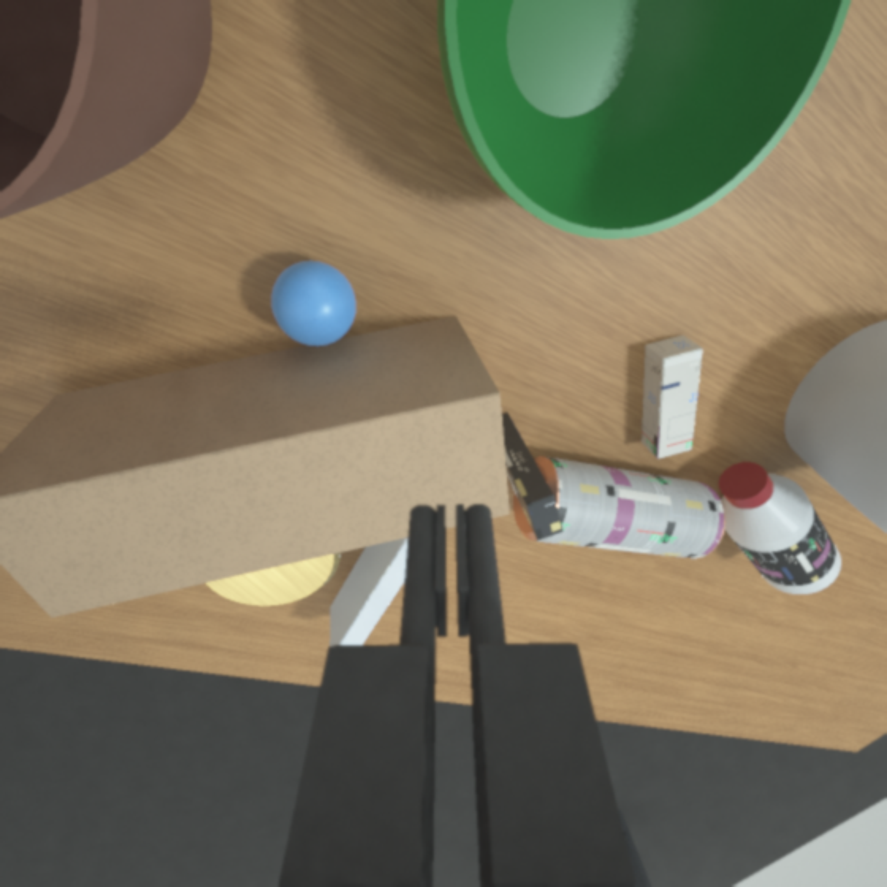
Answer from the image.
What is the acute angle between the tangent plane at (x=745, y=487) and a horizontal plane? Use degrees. 90°.
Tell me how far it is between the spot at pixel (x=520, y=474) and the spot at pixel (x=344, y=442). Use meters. 0.10 metres.
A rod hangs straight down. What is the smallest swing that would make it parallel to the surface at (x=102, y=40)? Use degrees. 1°.
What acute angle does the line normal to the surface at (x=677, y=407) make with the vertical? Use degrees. 0°.
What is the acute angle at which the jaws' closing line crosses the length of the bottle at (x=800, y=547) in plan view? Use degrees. 49°.
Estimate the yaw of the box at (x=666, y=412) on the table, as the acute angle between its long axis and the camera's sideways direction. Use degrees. 79°.
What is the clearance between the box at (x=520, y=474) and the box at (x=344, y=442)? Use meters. 0.01 metres.
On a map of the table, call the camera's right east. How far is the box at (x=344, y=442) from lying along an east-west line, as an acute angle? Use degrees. 8°.
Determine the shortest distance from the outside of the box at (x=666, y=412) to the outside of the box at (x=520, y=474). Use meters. 0.08 metres.
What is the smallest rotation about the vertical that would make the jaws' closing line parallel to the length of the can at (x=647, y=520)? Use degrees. 18°.
